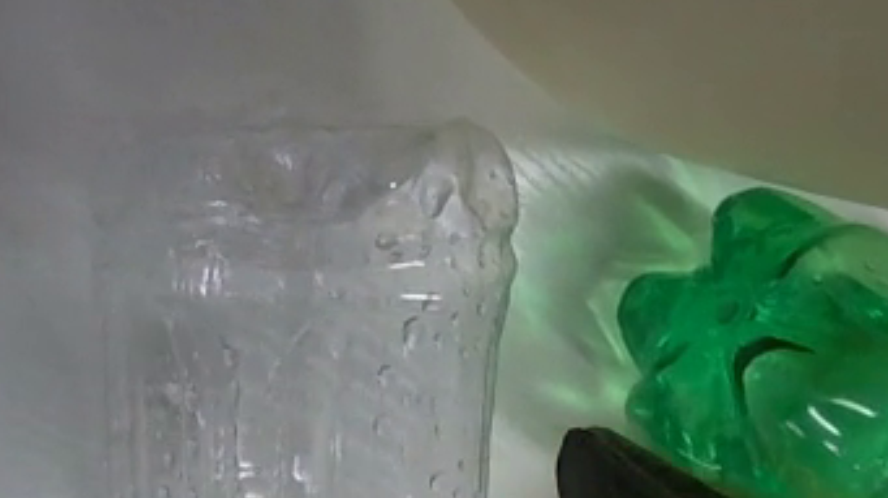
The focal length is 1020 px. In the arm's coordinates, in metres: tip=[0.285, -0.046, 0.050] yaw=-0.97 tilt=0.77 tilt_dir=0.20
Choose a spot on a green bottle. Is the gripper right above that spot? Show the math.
Green bottle: pixel (821, 379)
Where the gripper would land: (191, 383)
Error right in the picture ~ 0.100 m
Error up in the picture ~ 0.002 m
Picture right, in the arm's axes = (cos(yaw), sin(yaw)) = (cos(-0.97), sin(-0.97)) = (0.565, -0.825)
Picture up, in the arm's axes = (-sin(yaw), cos(yaw)) = (0.825, 0.565)
Move = error right * picture right + error up * picture up = 0.100 * (0.565, -0.825) + 0.002 * (0.825, 0.565) = (0.058, -0.081) m
Goal = tip + move = (0.285, -0.046) + (0.058, -0.081) = (0.343, -0.127) m
Length of the move = sqrt(0.058**2 + (-0.081)**2) = 0.100 m
Lined up (within 0.02 m)? 0.100 >= 0.02, so no
